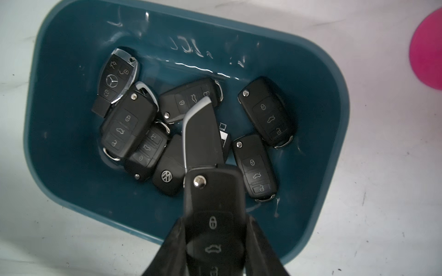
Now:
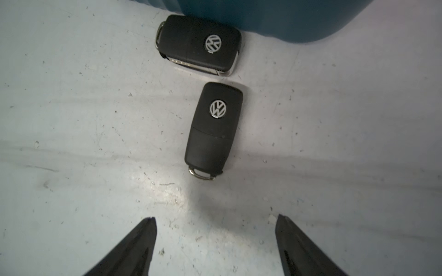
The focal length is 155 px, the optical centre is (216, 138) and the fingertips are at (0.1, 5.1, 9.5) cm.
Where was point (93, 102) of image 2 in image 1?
[105, 237]
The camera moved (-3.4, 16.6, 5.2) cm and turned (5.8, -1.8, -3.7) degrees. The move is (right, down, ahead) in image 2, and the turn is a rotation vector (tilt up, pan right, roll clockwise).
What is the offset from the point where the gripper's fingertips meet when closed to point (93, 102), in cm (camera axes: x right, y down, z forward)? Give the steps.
Same point in image 1: (105, 237)
Lens distortion: small, but non-square pixels can throw off triangulation
Depth ≈ 14.6 cm
Right of the camera ≈ -11.6 cm
Down from the camera ≈ -3.1 cm
From the fingertips = (right, down, depth) - fingertips = (-11.6, -3.1, 14.6) - (0.1, 5.1, 9.5) = (-11.7, -8.2, 5.1) cm
Would closing now pinch that exact spot? no
